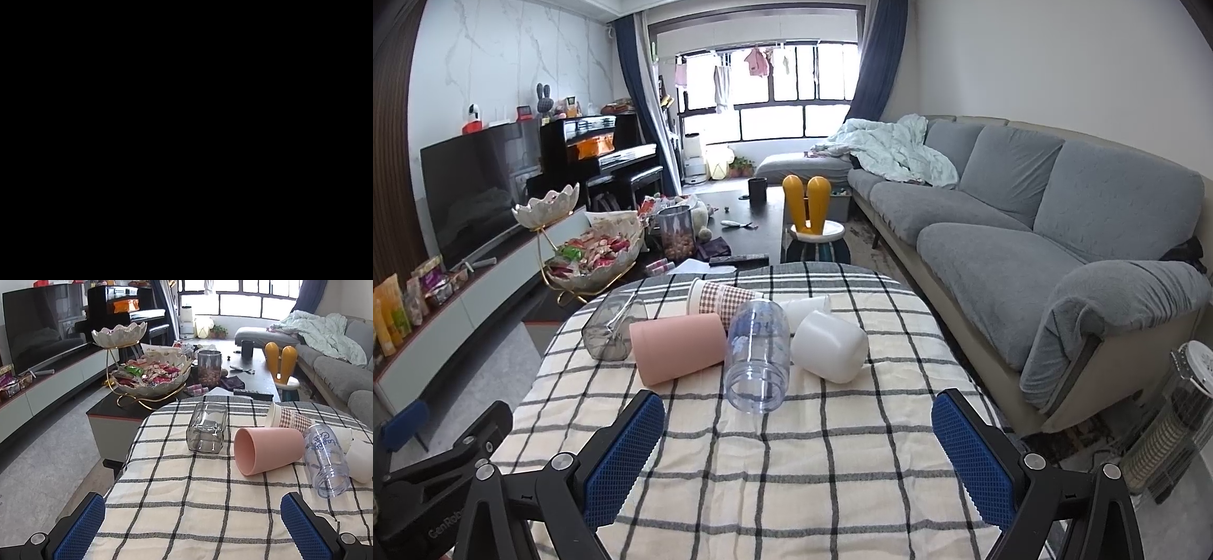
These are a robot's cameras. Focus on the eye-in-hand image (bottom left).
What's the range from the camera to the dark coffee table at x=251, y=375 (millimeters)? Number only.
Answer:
1002
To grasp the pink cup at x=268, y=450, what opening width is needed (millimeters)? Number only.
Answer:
66
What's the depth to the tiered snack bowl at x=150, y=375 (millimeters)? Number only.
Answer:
722
